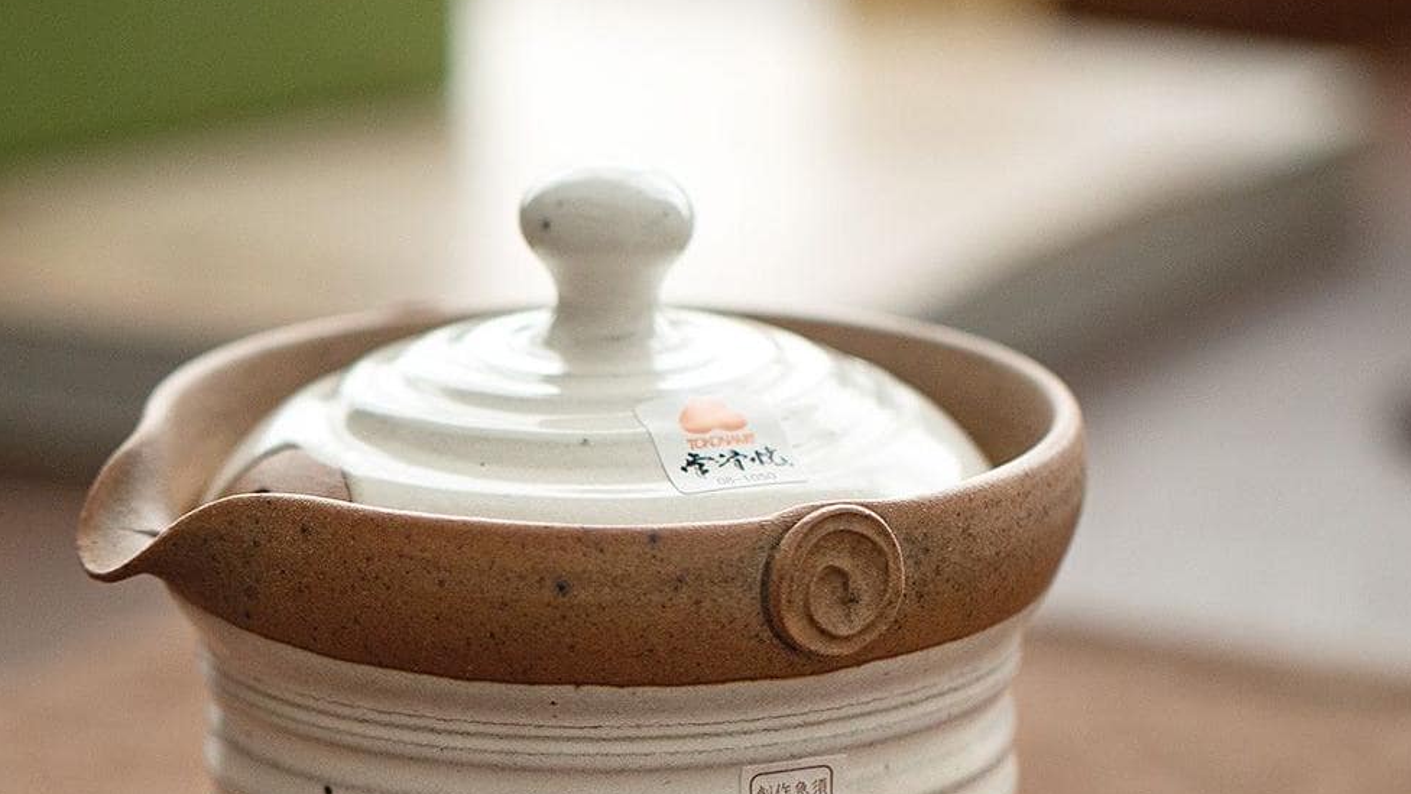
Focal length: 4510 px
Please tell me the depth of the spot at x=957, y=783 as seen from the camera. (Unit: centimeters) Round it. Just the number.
47
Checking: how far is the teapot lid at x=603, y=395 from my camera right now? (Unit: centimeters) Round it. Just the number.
47
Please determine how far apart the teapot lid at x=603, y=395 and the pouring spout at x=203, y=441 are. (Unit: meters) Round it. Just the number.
0.05
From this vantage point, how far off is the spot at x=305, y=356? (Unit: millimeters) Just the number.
510
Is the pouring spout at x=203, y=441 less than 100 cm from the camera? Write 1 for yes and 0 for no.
1
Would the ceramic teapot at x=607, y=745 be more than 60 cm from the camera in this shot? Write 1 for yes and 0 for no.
0
